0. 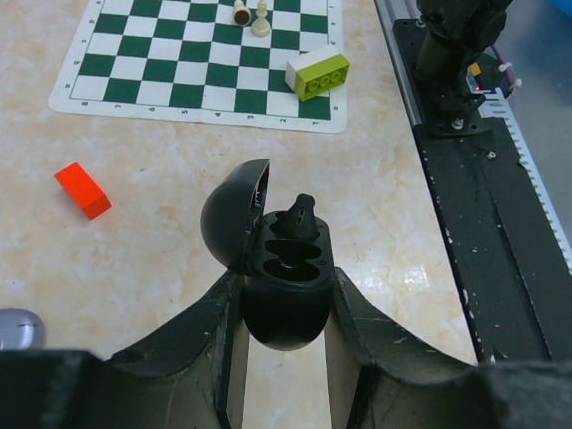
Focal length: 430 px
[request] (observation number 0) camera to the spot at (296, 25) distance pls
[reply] In camera coordinates, the spot at (296, 25) has a depth of 57.7 cm.
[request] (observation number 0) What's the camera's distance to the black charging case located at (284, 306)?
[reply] The range from the camera to the black charging case located at (284, 306) is 10.5 cm.
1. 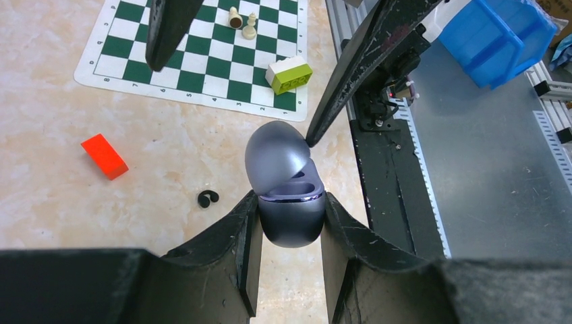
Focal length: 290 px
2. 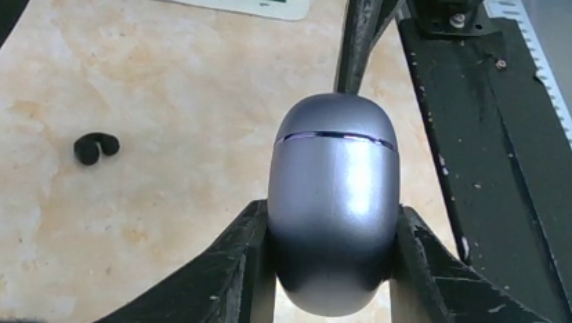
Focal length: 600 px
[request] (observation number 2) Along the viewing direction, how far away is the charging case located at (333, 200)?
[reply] Measured from the camera, the charging case located at (333, 200) is 11.2 cm away.
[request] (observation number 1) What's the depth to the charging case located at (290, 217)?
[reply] Measured from the camera, the charging case located at (290, 217) is 10.8 cm away.
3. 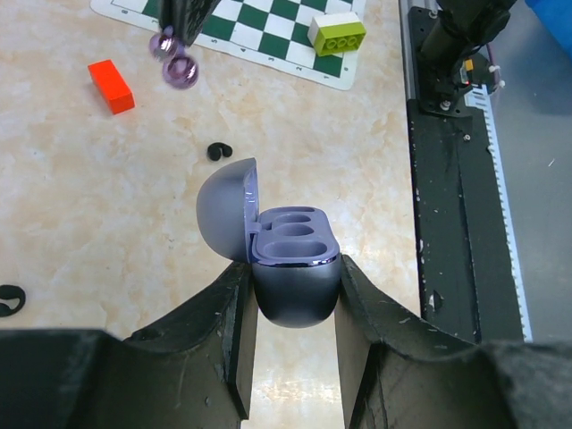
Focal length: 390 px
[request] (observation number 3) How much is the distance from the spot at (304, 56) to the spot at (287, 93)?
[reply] The segment joining the spot at (304, 56) and the spot at (287, 93) has a length of 6.7 cm.
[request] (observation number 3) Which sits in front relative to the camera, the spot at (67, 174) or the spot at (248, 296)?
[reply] Of the spot at (248, 296) and the spot at (67, 174), the one nearer the lens is the spot at (248, 296).
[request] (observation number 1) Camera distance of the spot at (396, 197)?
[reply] The camera's distance to the spot at (396, 197) comes out to 46.7 cm.
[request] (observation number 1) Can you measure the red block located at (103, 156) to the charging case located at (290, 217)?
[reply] The direct distance between the red block located at (103, 156) and the charging case located at (290, 217) works out to 32.5 cm.
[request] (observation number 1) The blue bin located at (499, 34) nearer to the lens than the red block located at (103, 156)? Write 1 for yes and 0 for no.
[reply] 0
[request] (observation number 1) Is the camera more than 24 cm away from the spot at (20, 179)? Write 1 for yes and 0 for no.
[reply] 1
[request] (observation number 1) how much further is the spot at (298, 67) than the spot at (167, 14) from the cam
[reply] Measured from the camera, the spot at (298, 67) sits behind the spot at (167, 14) by 35.4 cm.
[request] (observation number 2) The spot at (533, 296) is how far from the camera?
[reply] Looking through the camera, the spot at (533, 296) is about 38.8 cm away.
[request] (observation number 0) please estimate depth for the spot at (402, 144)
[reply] Seen from the camera, the spot at (402, 144) lies at a depth of 49.6 cm.
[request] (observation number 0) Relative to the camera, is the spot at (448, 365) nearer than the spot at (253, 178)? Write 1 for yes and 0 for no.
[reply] 1
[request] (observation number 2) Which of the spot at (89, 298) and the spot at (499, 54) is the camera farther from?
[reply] Looking at the spot at (89, 298) and the spot at (499, 54), the one further back is the spot at (499, 54).
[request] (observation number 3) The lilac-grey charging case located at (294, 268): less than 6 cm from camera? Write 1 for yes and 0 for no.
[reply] 0
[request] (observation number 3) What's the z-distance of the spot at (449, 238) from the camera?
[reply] The spot at (449, 238) has a depth from the camera of 44.6 cm.
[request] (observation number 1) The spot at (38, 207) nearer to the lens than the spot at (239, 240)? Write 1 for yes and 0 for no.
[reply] 0
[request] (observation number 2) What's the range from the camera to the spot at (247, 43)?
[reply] The estimated depth of the spot at (247, 43) from the camera is 45.9 cm.
